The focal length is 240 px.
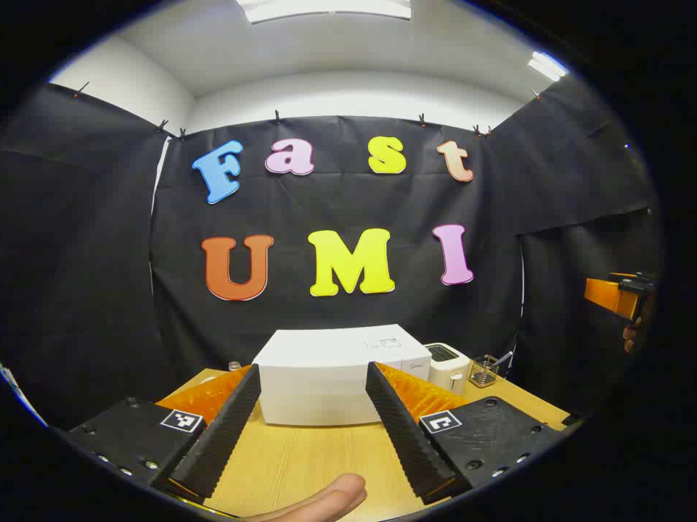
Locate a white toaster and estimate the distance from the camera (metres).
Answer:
(449,366), 0.520 metres

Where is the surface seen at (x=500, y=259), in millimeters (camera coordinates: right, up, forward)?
(757, 9, 973)

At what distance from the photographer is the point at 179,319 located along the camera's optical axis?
0.78 m

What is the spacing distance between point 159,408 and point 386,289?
0.91 meters

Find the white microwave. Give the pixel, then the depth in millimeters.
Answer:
[332,373], 427 millimeters

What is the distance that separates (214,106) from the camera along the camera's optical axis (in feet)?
3.18

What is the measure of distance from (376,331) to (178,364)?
0.90m

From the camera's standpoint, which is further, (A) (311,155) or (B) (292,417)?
(A) (311,155)

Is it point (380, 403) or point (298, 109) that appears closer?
point (380, 403)

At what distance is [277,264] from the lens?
892 millimetres

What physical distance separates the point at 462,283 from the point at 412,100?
129.1cm

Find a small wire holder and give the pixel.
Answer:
(483,372)

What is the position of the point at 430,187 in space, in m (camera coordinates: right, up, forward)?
(0.397, 0.394, 1.012)

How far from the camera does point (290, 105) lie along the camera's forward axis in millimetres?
1021

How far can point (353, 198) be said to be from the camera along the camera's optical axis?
0.98 m

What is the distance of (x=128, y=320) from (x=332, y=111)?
5.024 ft

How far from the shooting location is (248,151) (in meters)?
0.93

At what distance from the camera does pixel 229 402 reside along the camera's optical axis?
8.1 centimetres

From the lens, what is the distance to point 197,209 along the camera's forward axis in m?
0.85

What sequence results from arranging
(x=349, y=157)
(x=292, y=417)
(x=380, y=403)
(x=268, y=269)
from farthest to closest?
(x=349, y=157), (x=268, y=269), (x=292, y=417), (x=380, y=403)
